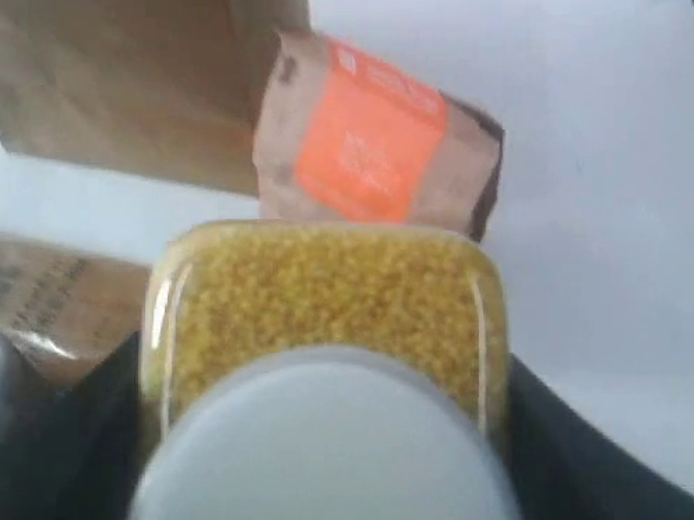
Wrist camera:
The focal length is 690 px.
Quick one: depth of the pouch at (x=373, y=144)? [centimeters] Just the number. 33.8
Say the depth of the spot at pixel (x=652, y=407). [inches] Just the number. 16.4
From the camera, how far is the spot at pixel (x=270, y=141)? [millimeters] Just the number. 371
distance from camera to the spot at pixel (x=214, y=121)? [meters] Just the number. 0.449
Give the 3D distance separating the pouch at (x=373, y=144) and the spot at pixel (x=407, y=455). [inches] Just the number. 10.9
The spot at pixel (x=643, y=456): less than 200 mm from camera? no
